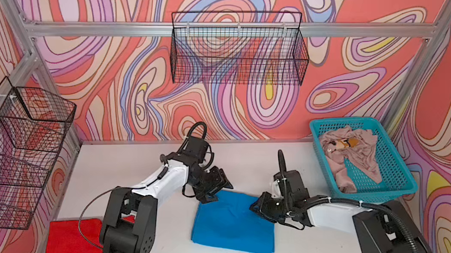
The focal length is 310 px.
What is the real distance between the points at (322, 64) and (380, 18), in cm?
20.1
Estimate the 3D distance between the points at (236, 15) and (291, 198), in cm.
56.5
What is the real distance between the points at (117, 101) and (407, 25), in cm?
96.5
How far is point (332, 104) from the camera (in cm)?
116.4
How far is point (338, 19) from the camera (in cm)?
93.6
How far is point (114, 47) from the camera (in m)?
0.99
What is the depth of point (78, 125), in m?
1.21
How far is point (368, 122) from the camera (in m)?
1.19
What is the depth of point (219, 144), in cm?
128.2
